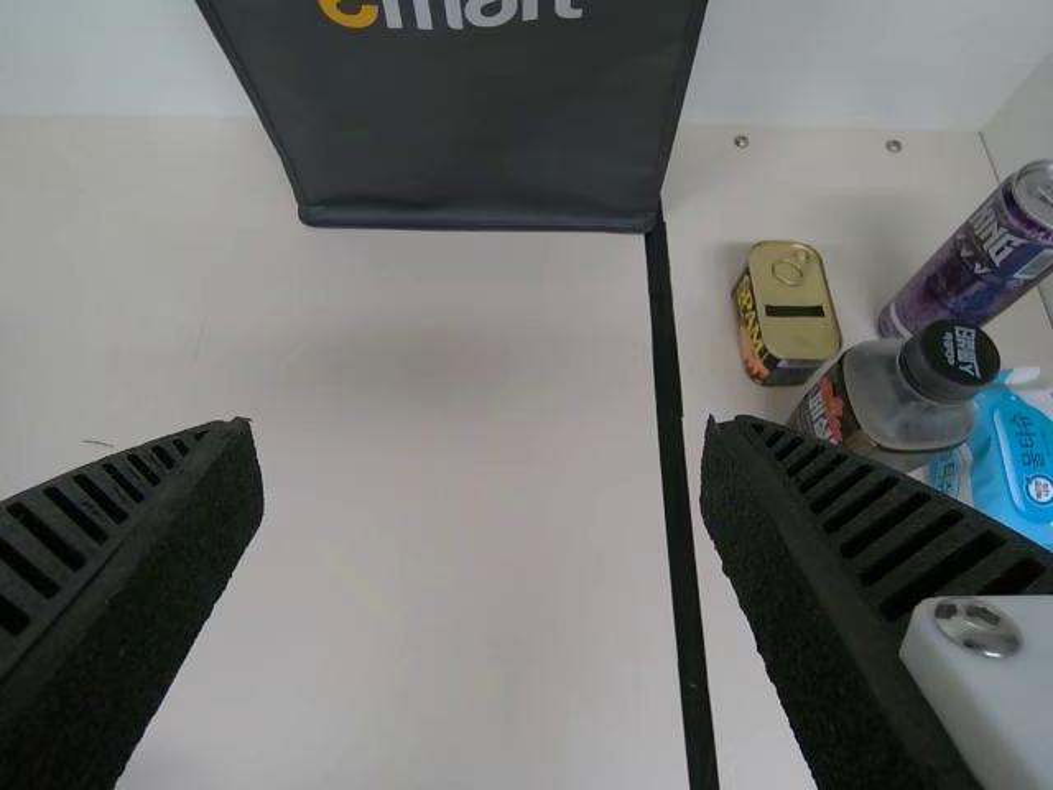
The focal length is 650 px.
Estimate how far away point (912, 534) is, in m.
0.077
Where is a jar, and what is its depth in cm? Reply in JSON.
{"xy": [899, 395], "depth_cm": 34.3}
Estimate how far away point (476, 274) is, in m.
0.523
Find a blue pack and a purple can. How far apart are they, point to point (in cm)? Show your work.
Blue pack: pixel (1012, 461), depth: about 37.4 cm
Purple can: pixel (978, 255), depth: about 40.8 cm
Difference in the image plane: about 12.8 cm
Depth difference = 40.8 - 37.4 = 3.4 cm
Total distance = sqrt(difference in the image plane^2 + depth difference^2) = sqrt(12.8^2 + 3.4^2) = 13.2 cm
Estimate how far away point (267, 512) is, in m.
0.440
